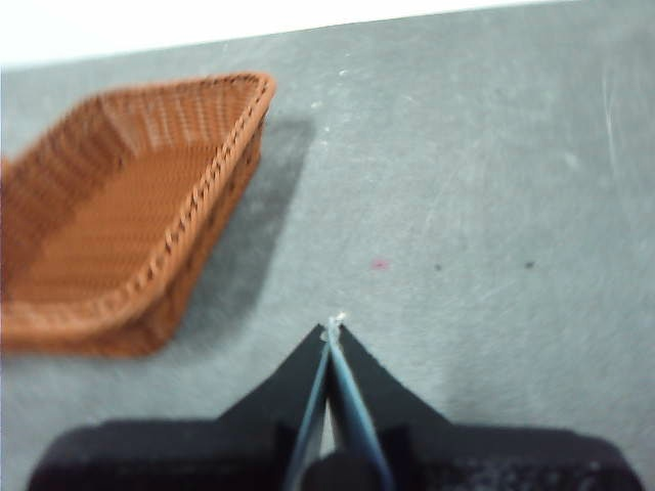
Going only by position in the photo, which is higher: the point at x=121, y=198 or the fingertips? the point at x=121, y=198
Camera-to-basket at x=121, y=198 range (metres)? around 0.402m
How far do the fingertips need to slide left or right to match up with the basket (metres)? left 0.186m
